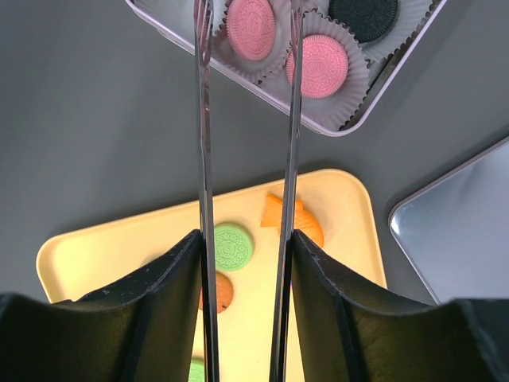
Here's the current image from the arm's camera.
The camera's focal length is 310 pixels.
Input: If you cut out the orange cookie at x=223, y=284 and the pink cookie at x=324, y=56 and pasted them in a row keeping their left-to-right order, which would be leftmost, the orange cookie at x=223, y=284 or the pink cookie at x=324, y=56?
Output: The orange cookie
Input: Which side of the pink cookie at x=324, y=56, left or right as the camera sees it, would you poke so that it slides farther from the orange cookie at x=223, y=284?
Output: Left
